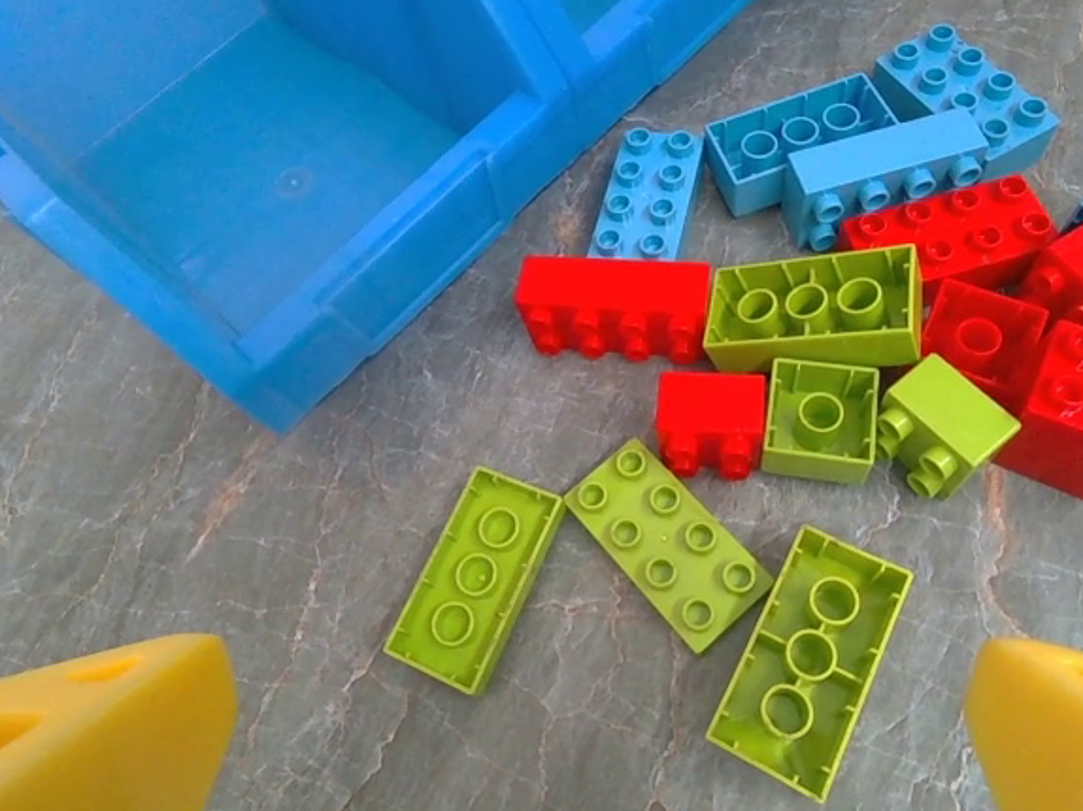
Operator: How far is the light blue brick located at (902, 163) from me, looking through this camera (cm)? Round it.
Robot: 25 cm, roughly.
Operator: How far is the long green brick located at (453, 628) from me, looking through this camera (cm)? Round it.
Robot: 23 cm, roughly.
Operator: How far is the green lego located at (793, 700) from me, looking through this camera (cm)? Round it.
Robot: 20 cm, roughly.
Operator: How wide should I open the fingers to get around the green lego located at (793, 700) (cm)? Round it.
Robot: I'd say 3 cm.
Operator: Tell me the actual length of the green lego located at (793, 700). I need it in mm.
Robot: Approximately 63 mm.
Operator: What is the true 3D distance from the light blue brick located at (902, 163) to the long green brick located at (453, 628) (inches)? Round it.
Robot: The distance is about 8 in.
